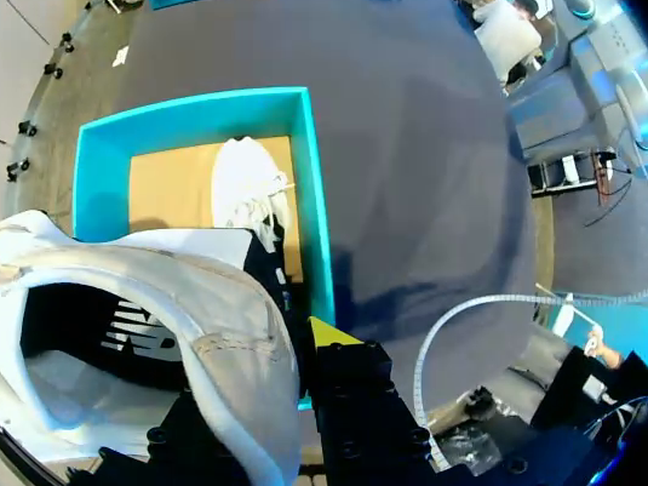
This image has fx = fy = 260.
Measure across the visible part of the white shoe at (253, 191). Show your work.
Actual size ≈ 11.3 cm
Edge pixels: (213, 172), (288, 208)
Size in the image = √((288 − 213)² + (208 − 172)²) = 83 px
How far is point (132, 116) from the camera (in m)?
0.251
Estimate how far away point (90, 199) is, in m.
0.262
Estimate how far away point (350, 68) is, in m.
0.428
